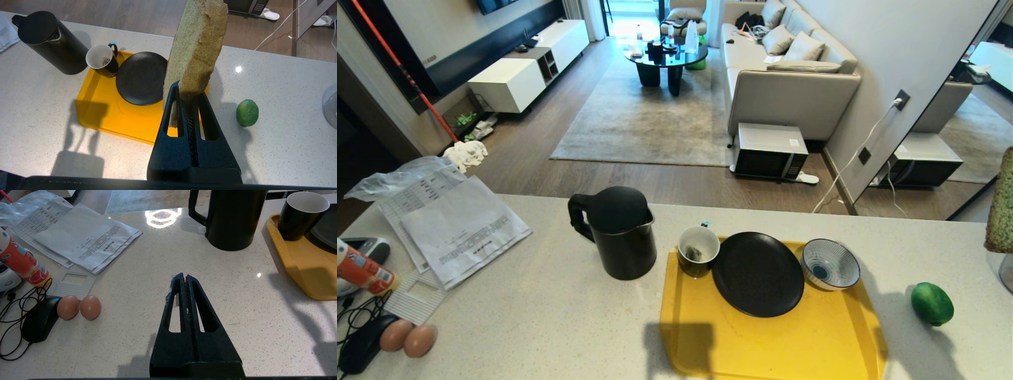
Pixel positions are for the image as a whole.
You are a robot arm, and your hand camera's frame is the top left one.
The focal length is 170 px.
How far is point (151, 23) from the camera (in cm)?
171.5
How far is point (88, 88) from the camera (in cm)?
59.6
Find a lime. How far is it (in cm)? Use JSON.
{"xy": [247, 112], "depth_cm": 49.6}
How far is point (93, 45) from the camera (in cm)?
68.1
